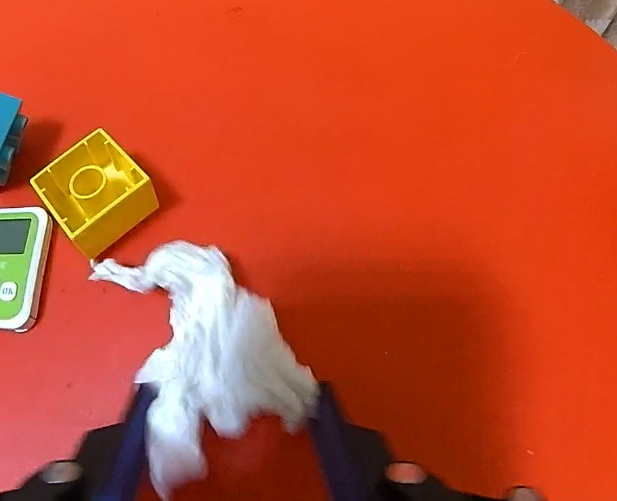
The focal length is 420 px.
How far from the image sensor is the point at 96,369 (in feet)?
0.38

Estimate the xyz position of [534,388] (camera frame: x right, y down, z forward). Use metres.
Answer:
(0.090, 0.050, 0.138)

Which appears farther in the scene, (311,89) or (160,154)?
(311,89)

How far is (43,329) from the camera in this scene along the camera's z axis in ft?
0.39

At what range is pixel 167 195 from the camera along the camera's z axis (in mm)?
145

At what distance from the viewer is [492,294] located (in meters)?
0.15

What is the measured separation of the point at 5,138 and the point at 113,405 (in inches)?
4.16

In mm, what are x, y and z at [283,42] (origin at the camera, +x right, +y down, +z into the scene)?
(-8, -103, 188)

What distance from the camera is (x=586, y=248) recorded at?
17.0 centimetres

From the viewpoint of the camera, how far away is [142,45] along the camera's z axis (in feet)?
0.58

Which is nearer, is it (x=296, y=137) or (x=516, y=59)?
(x=296, y=137)

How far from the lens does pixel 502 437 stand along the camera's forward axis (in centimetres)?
12.9

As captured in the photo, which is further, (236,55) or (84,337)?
(236,55)

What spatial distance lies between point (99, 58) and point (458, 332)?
0.20 meters

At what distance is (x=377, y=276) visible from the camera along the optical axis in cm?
14.5

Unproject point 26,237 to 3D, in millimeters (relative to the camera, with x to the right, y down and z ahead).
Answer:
(-99, -7, 124)

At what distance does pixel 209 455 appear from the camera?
0.11 metres

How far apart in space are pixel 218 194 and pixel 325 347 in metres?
0.07

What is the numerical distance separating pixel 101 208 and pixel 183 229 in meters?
0.03

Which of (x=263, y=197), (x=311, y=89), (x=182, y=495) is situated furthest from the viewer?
(x=311, y=89)

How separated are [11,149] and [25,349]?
0.08 m

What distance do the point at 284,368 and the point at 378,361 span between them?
0.124ft

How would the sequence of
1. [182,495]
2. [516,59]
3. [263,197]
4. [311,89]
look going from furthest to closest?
1. [516,59]
2. [311,89]
3. [263,197]
4. [182,495]
